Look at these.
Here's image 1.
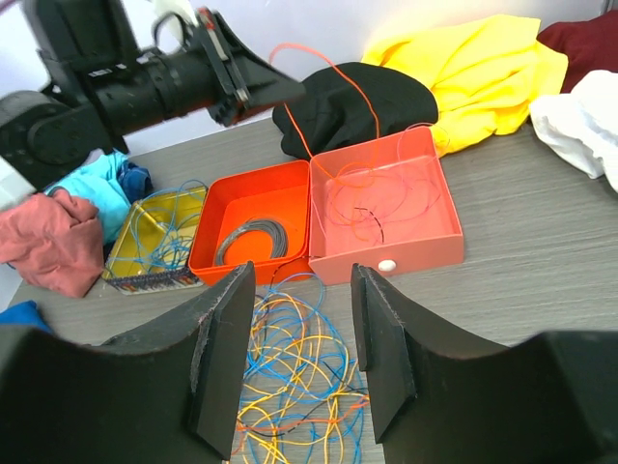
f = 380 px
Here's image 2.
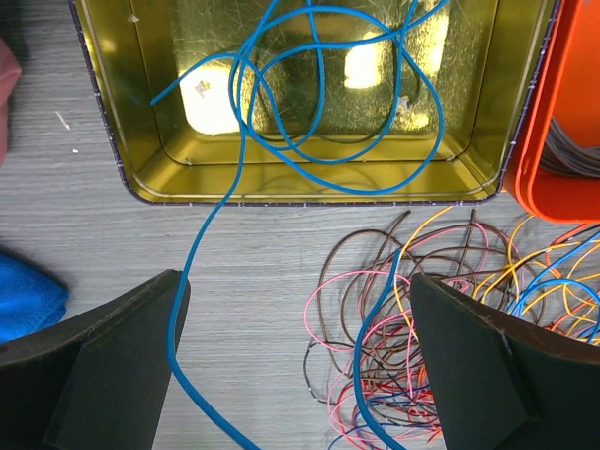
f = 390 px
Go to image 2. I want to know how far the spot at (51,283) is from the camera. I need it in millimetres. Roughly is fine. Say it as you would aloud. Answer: Two hundred sixty-four millimetres.
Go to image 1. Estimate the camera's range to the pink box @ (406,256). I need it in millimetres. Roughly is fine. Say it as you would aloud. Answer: Four hundred fifty-seven millimetres.
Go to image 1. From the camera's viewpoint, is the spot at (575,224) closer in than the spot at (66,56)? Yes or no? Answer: No.
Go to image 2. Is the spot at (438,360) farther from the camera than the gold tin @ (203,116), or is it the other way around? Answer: The gold tin @ (203,116).
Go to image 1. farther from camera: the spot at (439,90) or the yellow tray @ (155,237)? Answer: The yellow tray @ (155,237).
